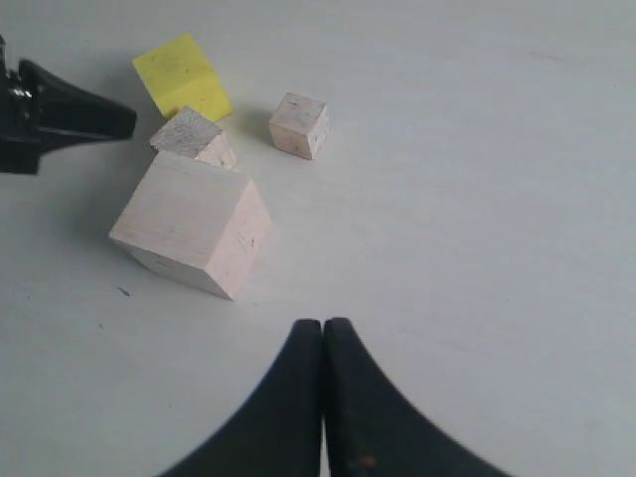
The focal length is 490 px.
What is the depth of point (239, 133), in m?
0.484
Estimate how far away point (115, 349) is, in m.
0.401
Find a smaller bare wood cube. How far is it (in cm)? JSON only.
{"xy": [191, 136], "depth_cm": 41.4}
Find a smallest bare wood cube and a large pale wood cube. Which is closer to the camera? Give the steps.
Smallest bare wood cube: pixel (299, 124), depth ≈ 42.9 cm
Large pale wood cube: pixel (193, 223), depth ≈ 35.0 cm
Depths: 35.0 < 42.9
Answer: large pale wood cube
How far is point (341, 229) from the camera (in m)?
0.425
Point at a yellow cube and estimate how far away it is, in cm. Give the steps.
Pixel: (180, 79)
Edges: (154, 100), (213, 70)
Size in pixels = √((213 − 154)² + (100 − 70)²) = 66 px
True size ≈ 5.9 cm
Distance = focal length × true size / size in pixels = 490 × 5.9 / 66 = 43.8 cm
